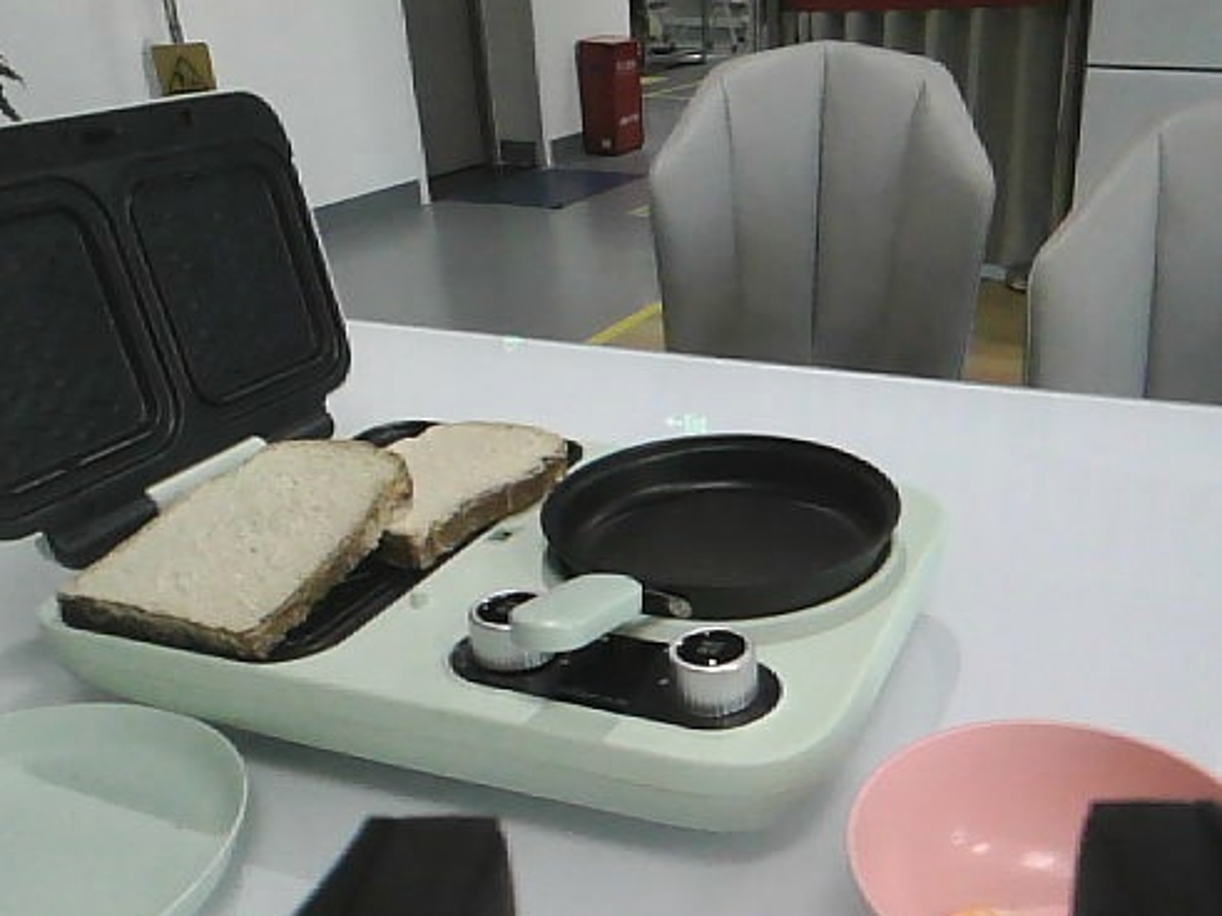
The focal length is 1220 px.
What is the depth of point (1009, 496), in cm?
75.4
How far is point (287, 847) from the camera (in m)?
0.47
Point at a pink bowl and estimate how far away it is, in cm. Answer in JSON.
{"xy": [966, 817], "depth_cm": 42.7}
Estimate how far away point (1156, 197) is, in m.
1.28
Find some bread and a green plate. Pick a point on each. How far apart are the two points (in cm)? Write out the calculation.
Bread: pixel (237, 561), depth ≈ 51.8 cm
Green plate: pixel (110, 805), depth ≈ 48.7 cm
Gap in the image plane ≈ 10.3 cm
Depth gap = 51.8 − 48.7 = 3.1 cm
Straight-line distance = √(gap in the image plane² + depth gap²) = √(10.3² + 3.1²) = 10.8 cm
